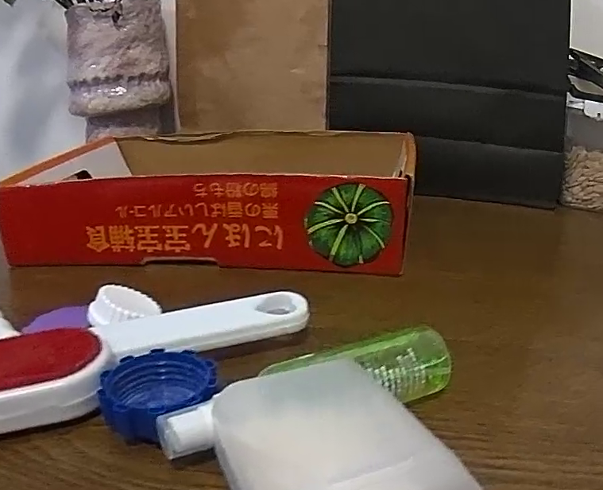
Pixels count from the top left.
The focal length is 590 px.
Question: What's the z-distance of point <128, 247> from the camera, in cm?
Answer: 43.1 centimetres

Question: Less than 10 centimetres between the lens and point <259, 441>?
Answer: No

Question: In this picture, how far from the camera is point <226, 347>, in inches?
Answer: 12.3 inches

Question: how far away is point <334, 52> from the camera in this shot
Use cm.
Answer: 62.1 centimetres

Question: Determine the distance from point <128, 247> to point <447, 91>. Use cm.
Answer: 36.7 centimetres

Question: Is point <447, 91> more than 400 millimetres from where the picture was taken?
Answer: Yes

